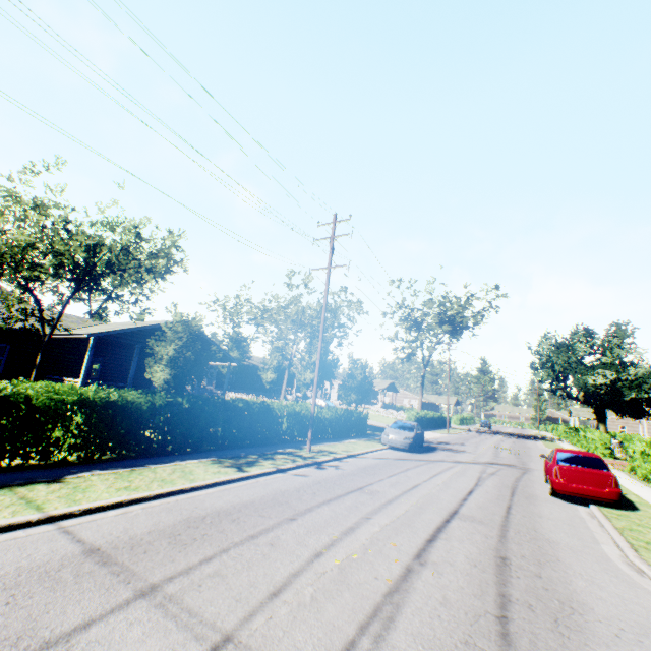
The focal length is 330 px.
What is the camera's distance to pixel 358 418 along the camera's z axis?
24516mm

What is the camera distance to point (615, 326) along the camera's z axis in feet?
122

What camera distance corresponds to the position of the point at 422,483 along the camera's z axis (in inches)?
447

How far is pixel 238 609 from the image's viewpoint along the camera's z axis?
384 cm

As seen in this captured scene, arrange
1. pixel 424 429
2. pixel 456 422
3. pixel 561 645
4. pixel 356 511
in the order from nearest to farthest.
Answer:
pixel 561 645 → pixel 356 511 → pixel 424 429 → pixel 456 422

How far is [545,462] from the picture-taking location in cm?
1315

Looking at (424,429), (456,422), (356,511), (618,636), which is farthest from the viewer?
(456,422)

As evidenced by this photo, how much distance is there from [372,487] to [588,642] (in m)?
6.51

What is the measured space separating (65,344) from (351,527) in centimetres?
2254

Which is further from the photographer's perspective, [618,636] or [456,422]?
[456,422]

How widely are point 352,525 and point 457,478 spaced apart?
7883 millimetres

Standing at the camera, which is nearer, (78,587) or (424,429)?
(78,587)

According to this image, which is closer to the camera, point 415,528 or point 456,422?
point 415,528

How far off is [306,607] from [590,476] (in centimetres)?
1122

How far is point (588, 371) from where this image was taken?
32781 mm

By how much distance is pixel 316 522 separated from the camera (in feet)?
22.3

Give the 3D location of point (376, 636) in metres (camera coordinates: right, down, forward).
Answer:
(0.57, 3.47, 3.64)

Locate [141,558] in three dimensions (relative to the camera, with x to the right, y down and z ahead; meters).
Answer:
(-2.65, 3.37, 4.70)

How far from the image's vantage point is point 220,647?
10.7 feet

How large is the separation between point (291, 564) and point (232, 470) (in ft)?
17.9

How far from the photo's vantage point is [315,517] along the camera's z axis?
7070 millimetres

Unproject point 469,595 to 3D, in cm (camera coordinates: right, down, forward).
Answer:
(206, 386, 465)

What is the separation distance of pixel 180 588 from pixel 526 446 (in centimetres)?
3719
